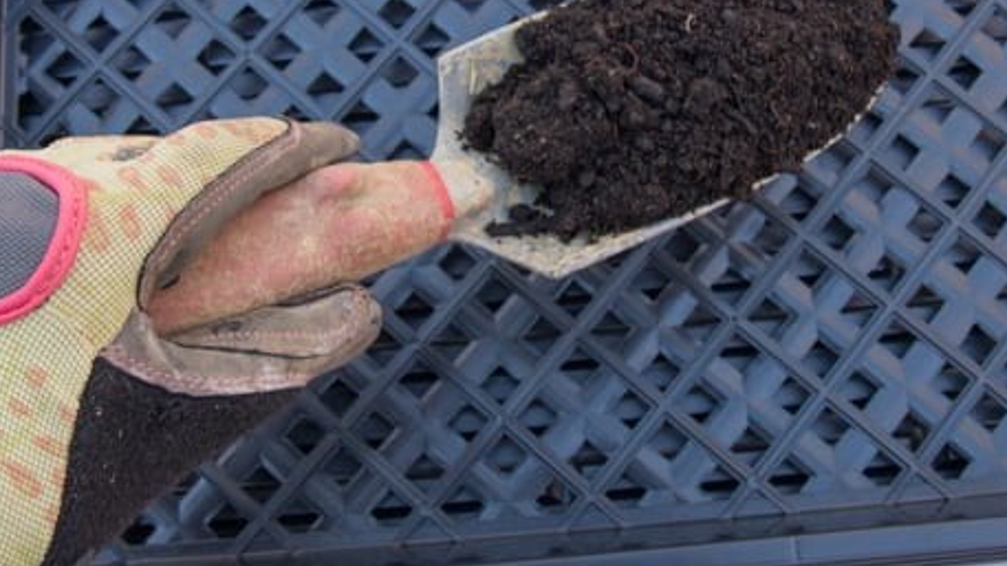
Please compare the pile of dark soil @ (684, 89) and the gardening glove @ (16, 390) and say which is nearer to the camera. Tell me briefly. Answer: It's the gardening glove.
Based on this photo, what's the distance between the pile of dark soil @ (684, 89) and the gardening glove @ (16, 390)? Tell me briefly. Answer: Looks like 9.5 in.
Camera-to-metal trowel range? Tell me briefly. Answer: Approximately 19.2 in.
